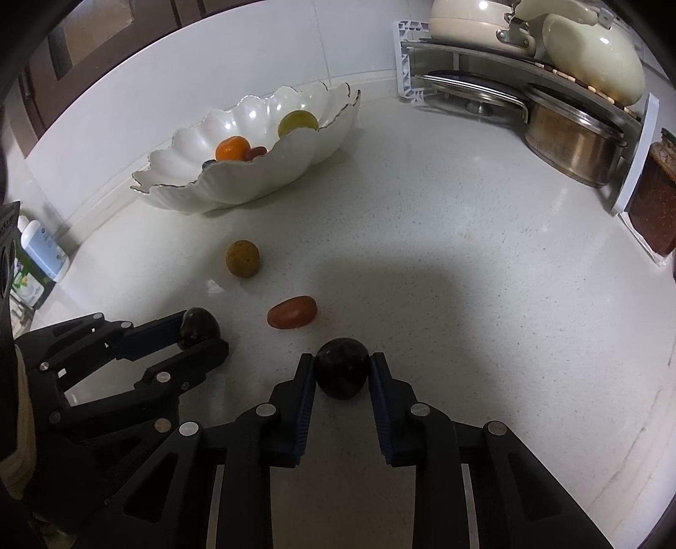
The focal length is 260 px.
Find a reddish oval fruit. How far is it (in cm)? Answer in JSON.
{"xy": [292, 313], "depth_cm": 14.4}
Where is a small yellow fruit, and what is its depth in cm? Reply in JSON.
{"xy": [296, 119], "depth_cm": 24.1}
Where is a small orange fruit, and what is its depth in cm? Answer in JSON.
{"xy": [233, 147], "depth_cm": 25.8}
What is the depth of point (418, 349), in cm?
13.4
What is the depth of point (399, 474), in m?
0.099
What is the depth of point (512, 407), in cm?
10.5
